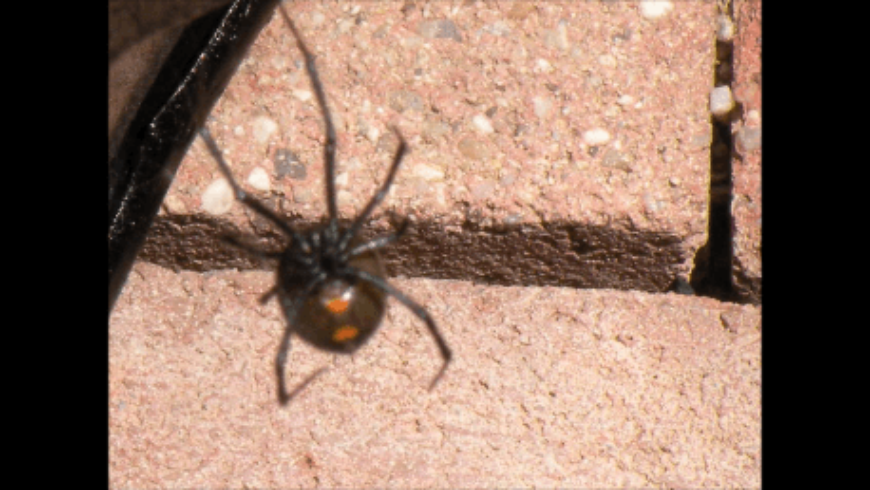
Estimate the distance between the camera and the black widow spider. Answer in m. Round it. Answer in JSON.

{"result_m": 0.11}

